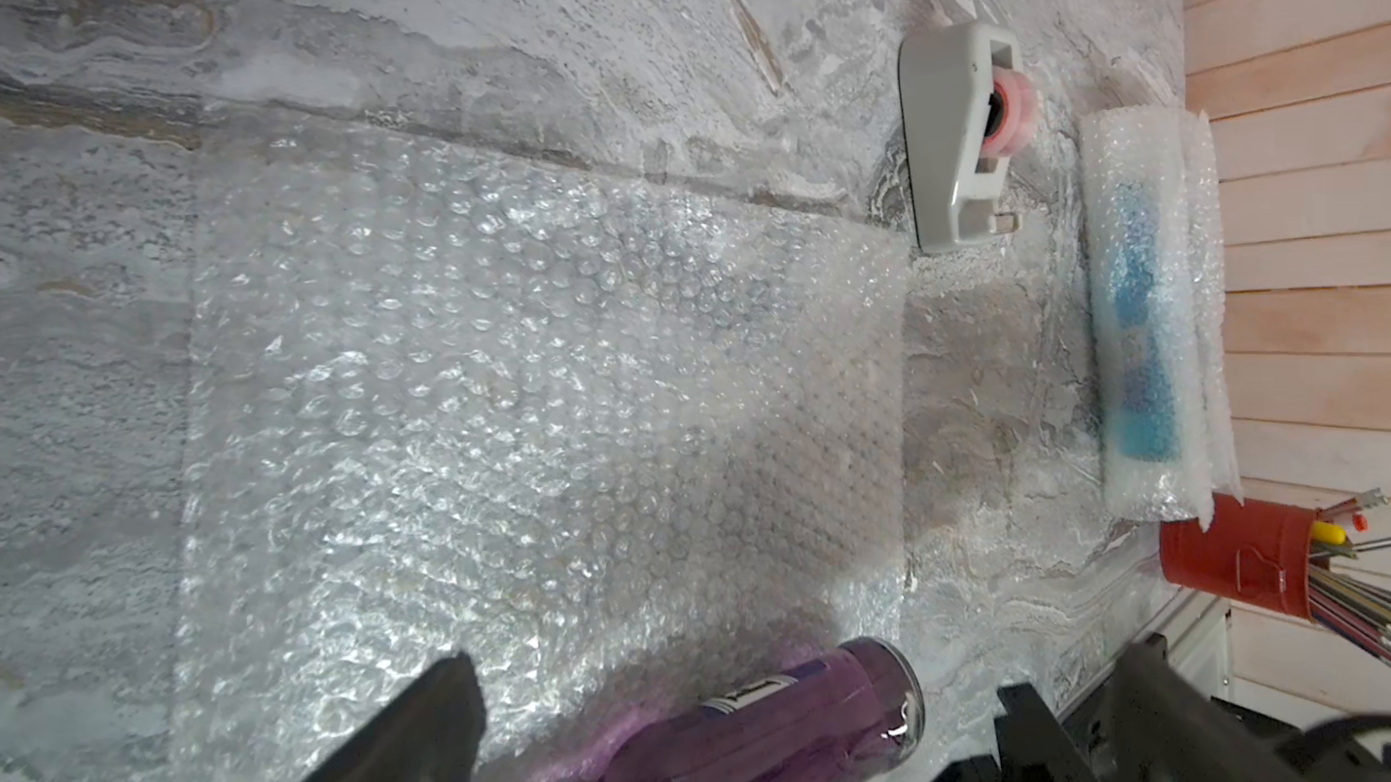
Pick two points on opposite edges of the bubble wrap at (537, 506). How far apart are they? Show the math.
Real size ≈ 30.1 cm
Opposite edges: (187, 488), (900, 525)
Apparent size = sqrt((900 - 187)^2 + (525 - 488)^2) = 714 px
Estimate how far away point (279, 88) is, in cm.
19.4
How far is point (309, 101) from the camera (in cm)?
19.9
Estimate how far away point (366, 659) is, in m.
0.205
